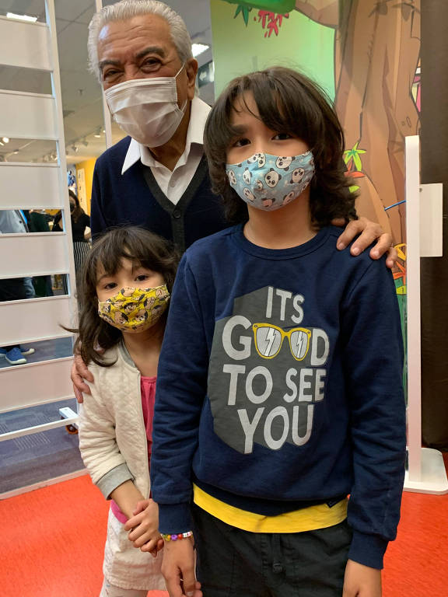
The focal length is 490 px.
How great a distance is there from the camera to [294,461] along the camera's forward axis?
0.79 m

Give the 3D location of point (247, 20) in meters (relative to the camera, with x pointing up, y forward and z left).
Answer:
(1.81, 3.21, -0.15)

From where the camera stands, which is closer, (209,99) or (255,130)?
(255,130)

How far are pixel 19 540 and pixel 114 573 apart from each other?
3.63 feet

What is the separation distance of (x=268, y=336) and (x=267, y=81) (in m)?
0.42

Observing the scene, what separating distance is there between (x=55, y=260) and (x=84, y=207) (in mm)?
3229

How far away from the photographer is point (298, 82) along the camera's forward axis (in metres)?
0.82

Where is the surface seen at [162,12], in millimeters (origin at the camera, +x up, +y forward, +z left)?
(725, 1246, 154)

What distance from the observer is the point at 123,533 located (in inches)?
46.3

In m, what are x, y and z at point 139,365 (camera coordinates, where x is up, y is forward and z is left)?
(-0.16, 1.16, 0.20)

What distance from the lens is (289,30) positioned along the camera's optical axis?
3020mm

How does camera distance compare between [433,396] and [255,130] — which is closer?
[255,130]

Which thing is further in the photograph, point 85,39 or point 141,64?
point 85,39

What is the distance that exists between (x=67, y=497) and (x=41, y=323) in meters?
0.90

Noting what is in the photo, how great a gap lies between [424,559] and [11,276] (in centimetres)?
224

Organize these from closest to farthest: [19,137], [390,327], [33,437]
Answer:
[390,327] < [19,137] < [33,437]

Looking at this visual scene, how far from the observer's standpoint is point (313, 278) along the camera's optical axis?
81cm

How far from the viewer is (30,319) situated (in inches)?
103

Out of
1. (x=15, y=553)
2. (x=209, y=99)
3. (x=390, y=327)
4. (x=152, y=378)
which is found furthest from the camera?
(x=209, y=99)

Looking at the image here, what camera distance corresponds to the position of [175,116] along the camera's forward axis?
133cm

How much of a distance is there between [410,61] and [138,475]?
2.52 meters

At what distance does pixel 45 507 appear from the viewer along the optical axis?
230 cm

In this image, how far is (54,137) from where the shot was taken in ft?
8.48
